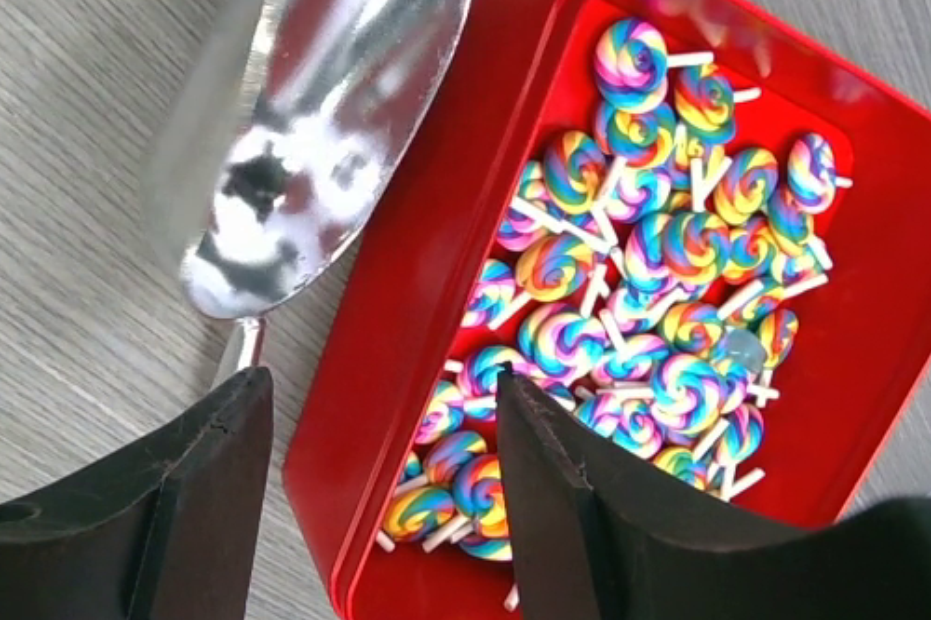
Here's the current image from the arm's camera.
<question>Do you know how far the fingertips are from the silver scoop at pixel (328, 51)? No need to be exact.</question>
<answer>3 inches.</answer>
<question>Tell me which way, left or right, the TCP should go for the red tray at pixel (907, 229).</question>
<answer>Right.</answer>
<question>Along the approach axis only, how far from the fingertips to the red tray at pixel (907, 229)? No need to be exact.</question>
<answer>4 inches.</answer>
